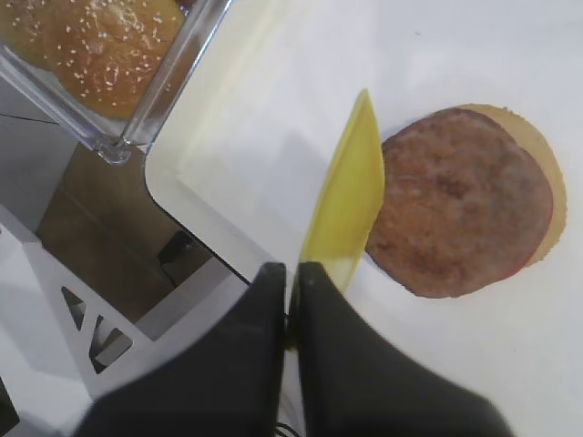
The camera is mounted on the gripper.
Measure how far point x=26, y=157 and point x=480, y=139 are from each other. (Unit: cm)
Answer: 133.1 centimetres
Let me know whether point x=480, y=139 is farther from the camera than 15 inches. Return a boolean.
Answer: false
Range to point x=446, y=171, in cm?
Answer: 22.0 centimetres
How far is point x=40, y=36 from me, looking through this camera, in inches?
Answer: 11.3 inches
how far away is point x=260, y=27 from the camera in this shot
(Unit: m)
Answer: 0.290 metres
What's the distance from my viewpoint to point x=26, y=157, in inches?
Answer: 49.1 inches
